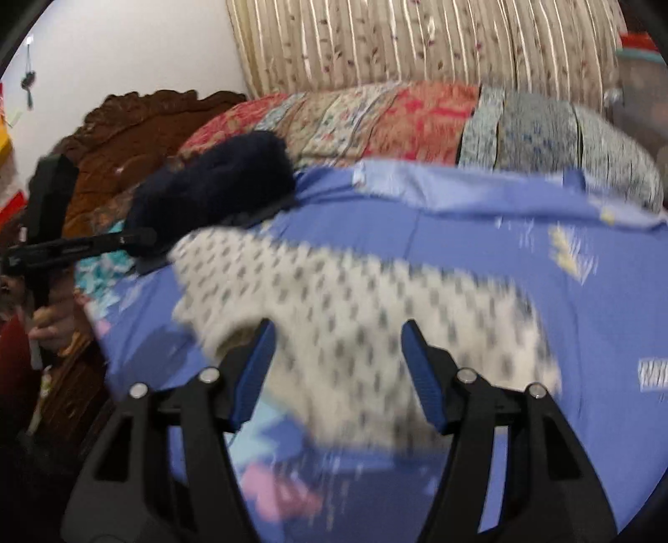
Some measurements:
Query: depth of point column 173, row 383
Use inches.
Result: Its depth is about 10.5 inches.
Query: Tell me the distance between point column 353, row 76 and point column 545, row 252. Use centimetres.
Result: ~124.4 centimetres
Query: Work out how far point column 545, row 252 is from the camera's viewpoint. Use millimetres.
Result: Close to 304 millimetres.
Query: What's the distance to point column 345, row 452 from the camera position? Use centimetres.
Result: About 18.7 centimetres.
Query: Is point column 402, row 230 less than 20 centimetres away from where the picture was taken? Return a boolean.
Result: False
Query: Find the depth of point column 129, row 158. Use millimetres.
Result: It's about 770 millimetres away.
